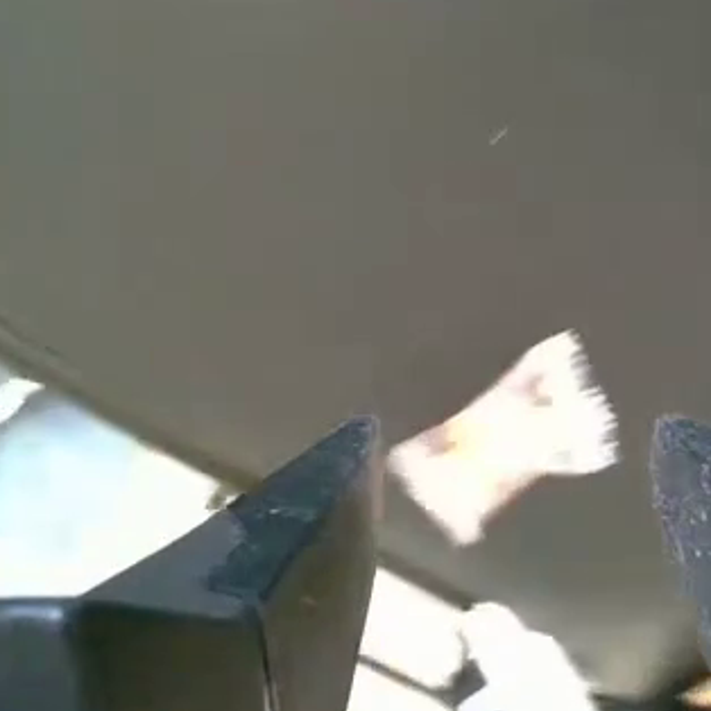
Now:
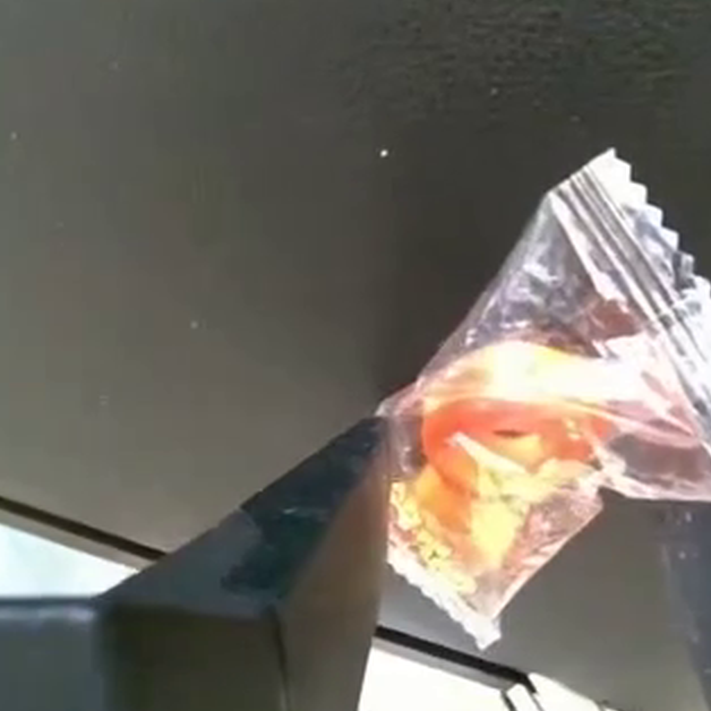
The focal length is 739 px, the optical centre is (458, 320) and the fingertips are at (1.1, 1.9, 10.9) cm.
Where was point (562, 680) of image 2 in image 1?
[515, 606]
